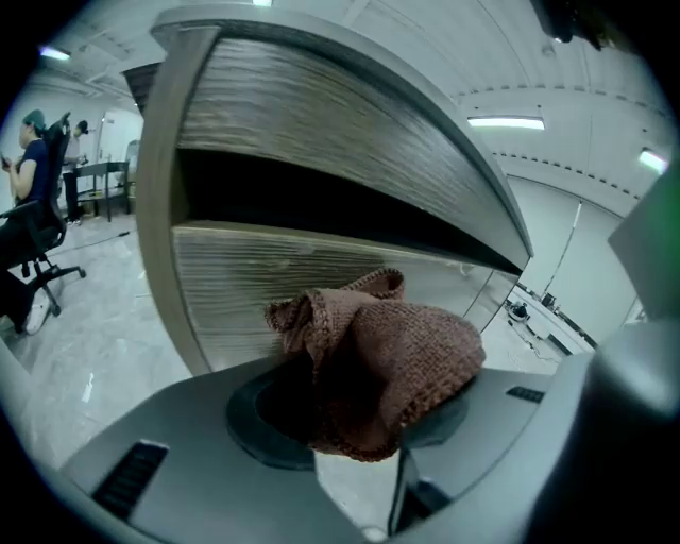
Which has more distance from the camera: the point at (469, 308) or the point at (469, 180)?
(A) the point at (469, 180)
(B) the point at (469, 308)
B
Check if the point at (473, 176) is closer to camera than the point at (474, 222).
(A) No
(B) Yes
B
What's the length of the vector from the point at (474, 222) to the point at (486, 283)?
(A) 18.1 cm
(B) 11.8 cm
A
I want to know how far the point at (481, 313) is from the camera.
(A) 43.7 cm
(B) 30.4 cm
B
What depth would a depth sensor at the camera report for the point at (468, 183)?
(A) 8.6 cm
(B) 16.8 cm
A
